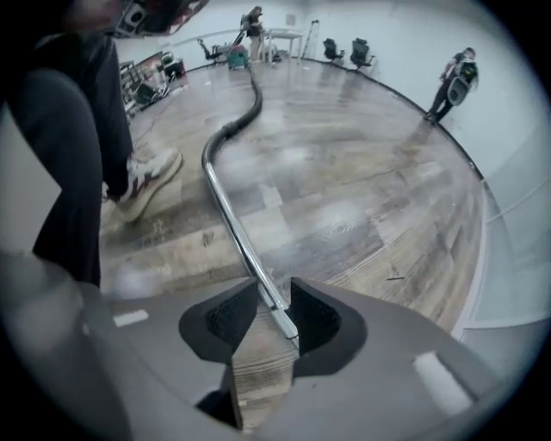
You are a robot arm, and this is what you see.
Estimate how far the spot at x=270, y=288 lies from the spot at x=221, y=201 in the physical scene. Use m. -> 0.212 metres.
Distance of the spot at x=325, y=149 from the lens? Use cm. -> 41.8 centimetres.
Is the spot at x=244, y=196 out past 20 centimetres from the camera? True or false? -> True.
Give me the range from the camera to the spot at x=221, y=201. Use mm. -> 287 millimetres.
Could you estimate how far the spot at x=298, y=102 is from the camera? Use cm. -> 61.1 centimetres.
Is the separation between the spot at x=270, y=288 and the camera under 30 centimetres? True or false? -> True.
